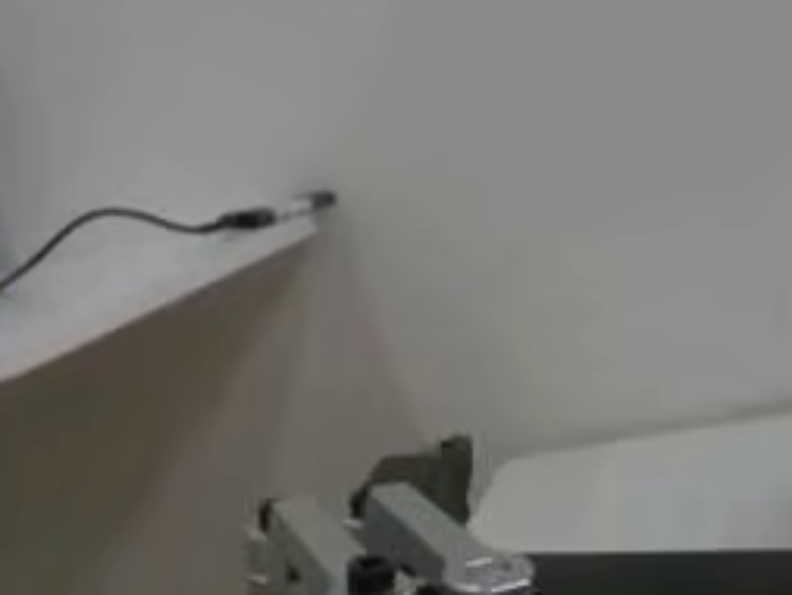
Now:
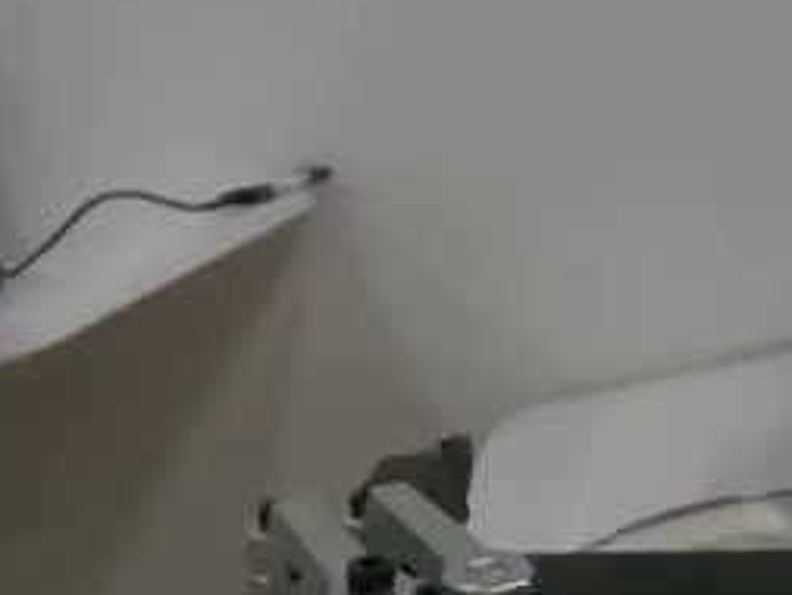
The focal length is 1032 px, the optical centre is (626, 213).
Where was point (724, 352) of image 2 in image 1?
[740, 403]
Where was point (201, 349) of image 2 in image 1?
[191, 375]
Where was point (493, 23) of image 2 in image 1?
[512, 48]
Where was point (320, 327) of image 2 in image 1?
[317, 358]
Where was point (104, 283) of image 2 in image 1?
[86, 309]
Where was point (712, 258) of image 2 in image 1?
[731, 304]
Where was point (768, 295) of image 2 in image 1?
[789, 346]
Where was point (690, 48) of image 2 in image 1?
[718, 83]
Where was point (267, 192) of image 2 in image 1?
[268, 216]
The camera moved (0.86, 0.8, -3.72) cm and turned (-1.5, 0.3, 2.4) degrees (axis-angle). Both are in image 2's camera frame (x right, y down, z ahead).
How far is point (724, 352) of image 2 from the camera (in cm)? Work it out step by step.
Match in image 1: (740, 403)
Lens distortion: small
Corrected for the turn = (740, 403) rotated by (1.5, -0.3, -2.4) degrees = (741, 370)
Disparity in y = 370 − 352 = 18 px
Pixels from centre = 370 − 213 = 157 px
Depth = (focal length × move down − pixels from centre × move ahead) / disparity = (1032 × 0.8 − 157 × (-3.72)) / 18 = (825.6 − (-584.04)) / 18 = 1409.64 / 18 = 78.3 cm
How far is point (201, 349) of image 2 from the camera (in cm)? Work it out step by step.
Match in image 1: (191, 375)
Lens distortion: small
Corrected for the turn = (191, 375) rotated by (1.5, -0.3, -2.4) degrees = (193, 366)
Disparity in y = 366 − 349 = 17 px
Pixels from centre = 366 − 213 = 153 px
Depth = (focal length × move down − pixels from centre × move ahead) / disparity = (1032 × 0.8 − 153 × (-3.72)) / 17 = (825.6 − (-569.16)) / 17 = 1394.76 / 17 = 82.0 cm
